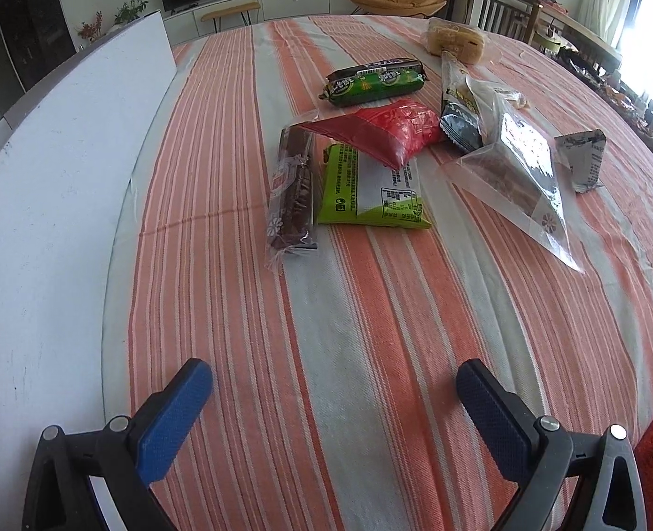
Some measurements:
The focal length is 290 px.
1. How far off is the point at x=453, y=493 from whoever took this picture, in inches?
roughly 3.2 in
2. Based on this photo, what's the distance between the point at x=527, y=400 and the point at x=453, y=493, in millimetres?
roughly 53 mm
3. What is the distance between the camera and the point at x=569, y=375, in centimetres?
roughly 10.0 cm
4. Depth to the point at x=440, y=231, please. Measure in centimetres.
roughly 14.3 cm
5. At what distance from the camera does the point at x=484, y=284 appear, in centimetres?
roughly 12.7 cm
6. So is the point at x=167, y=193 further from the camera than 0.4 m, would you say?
nope
